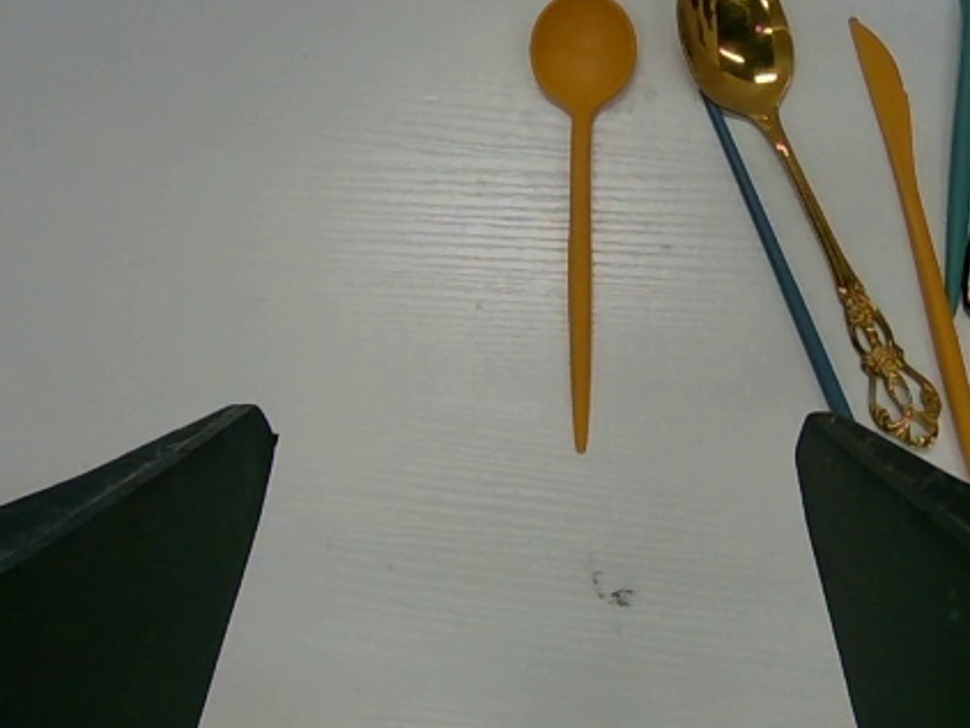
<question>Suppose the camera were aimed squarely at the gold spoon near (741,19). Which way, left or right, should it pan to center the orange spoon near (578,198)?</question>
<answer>left</answer>
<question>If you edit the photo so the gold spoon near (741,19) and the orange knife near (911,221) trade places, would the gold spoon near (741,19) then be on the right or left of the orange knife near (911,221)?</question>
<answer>right</answer>
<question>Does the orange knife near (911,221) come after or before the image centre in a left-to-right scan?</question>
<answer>after</answer>
